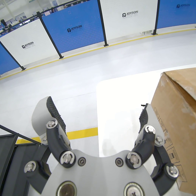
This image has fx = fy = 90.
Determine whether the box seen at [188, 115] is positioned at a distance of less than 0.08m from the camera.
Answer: no
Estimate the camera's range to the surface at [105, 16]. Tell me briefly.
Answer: The surface at [105, 16] lies at roughly 2.16m from the camera.
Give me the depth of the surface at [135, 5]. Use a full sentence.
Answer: From the viewpoint of this photo, the surface at [135, 5] is 2.02m away.
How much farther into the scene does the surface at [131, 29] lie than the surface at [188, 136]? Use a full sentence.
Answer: The difference in camera distance, the surface at [131, 29] minus the surface at [188, 136], is 2.27m.
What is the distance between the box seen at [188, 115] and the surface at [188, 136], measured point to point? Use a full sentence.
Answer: A straight line from the box seen at [188, 115] to the surface at [188, 136] would be 0.04m long.
